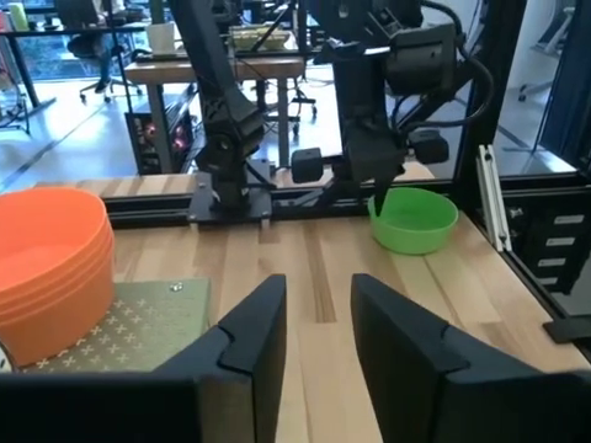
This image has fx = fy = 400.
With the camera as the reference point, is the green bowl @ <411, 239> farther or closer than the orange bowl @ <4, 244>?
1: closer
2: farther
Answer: 2: farther
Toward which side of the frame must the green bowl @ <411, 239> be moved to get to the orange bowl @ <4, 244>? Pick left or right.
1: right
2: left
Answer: 2: left
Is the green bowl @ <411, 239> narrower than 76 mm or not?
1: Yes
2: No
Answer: 2: No
